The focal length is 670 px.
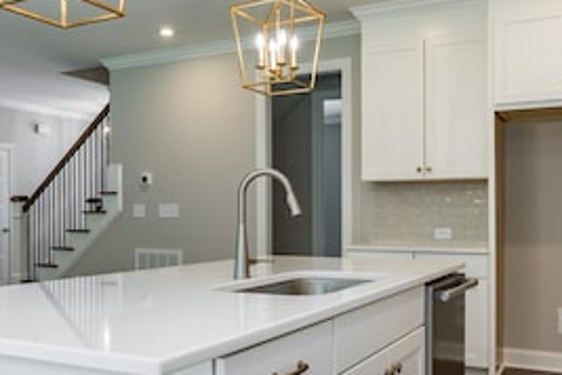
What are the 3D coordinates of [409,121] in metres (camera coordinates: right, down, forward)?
(0.89, -0.45, 4.72)

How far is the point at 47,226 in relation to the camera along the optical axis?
7.82 m

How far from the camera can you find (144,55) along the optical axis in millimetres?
6329

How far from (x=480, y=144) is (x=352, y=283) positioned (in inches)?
91.4

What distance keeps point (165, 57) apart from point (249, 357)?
528cm

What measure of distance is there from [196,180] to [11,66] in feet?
7.75

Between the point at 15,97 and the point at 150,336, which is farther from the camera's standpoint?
the point at 15,97

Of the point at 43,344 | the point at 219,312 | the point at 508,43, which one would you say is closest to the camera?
the point at 43,344

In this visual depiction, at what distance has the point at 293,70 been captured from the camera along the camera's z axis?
3034 millimetres

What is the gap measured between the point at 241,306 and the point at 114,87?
5.30m

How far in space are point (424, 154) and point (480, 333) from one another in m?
1.26

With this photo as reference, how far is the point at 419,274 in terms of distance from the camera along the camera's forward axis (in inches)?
96.5

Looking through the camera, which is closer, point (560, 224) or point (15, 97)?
point (560, 224)

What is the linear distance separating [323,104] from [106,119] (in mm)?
2576

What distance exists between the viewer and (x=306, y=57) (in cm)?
564

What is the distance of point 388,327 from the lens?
6.90ft

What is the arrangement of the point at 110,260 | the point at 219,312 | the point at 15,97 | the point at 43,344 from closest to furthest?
the point at 43,344 < the point at 219,312 < the point at 110,260 < the point at 15,97

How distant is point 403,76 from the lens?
477 cm

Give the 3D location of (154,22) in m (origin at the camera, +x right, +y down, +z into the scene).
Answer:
(-0.99, -1.29, 5.30)

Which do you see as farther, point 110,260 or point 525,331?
point 110,260

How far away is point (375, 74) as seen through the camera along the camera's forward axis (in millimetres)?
4867

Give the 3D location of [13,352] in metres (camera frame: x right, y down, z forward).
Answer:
(-0.48, 0.30, 1.18)

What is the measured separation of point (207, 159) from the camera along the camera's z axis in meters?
6.01
